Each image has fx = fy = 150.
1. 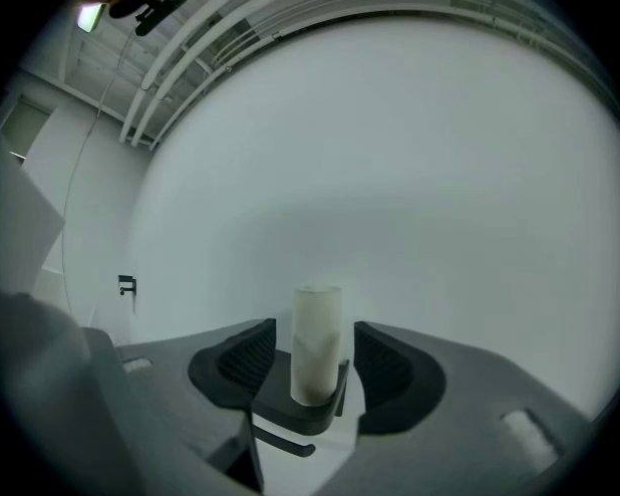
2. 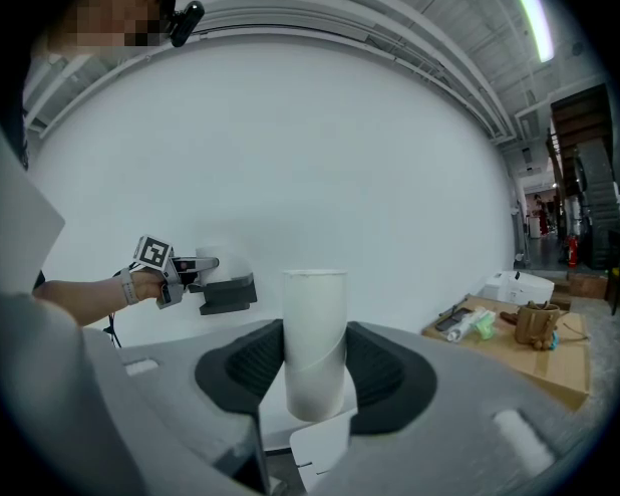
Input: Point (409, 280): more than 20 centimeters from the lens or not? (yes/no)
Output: Yes
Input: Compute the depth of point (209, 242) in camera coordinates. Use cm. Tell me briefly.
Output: 43.7 centimeters from the camera.
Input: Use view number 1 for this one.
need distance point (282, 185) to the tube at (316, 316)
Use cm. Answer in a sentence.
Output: That's roughly 20.1 centimeters.
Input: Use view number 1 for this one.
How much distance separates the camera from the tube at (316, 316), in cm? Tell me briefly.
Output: 9.6 centimeters or so.
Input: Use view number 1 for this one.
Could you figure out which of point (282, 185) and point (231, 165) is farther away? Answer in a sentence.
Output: The farther one is point (231, 165).
